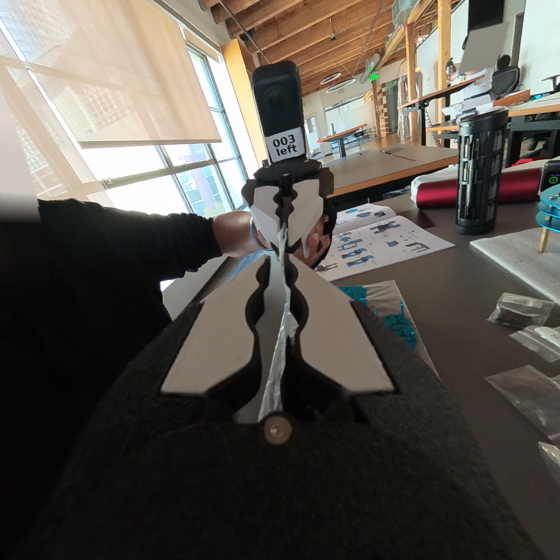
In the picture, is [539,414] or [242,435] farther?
[539,414]

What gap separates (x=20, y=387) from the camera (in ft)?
0.73

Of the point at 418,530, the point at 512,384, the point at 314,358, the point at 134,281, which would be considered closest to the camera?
the point at 418,530

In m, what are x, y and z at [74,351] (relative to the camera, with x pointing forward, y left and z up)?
(0.273, 0.239, -0.083)

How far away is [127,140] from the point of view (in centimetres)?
193.0

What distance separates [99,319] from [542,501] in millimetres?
432

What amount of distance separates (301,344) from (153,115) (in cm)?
295.2

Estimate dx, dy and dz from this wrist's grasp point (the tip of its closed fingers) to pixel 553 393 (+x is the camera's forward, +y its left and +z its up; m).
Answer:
(0.030, -0.213, -0.103)

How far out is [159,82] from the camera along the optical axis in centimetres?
238.7

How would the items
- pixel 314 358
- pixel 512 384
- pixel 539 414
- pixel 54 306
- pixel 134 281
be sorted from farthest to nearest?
pixel 134 281, pixel 54 306, pixel 512 384, pixel 539 414, pixel 314 358

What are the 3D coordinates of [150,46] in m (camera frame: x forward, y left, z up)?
(2.338, 1.284, 2.326)

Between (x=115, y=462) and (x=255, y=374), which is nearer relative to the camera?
(x=115, y=462)

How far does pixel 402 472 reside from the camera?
45mm

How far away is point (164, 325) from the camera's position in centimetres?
39.7

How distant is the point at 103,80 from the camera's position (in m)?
1.80

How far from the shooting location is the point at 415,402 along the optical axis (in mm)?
60

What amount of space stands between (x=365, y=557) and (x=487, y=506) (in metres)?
0.03

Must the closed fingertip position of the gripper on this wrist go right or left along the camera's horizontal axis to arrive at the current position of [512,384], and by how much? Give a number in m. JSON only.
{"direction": "right", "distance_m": 0.195}

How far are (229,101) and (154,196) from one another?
3090 millimetres

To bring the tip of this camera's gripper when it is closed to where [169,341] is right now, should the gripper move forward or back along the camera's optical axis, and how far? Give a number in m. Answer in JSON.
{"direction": "back", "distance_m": 0.074}

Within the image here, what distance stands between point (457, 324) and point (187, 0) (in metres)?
5.00

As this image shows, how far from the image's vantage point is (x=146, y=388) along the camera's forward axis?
0.06 m

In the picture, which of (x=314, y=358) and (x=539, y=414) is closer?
(x=314, y=358)

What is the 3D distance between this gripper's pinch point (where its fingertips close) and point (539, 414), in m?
0.23

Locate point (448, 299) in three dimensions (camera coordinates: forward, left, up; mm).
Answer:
(302, -216, -25)

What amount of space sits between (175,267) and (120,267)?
92 millimetres

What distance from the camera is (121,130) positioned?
188.9cm
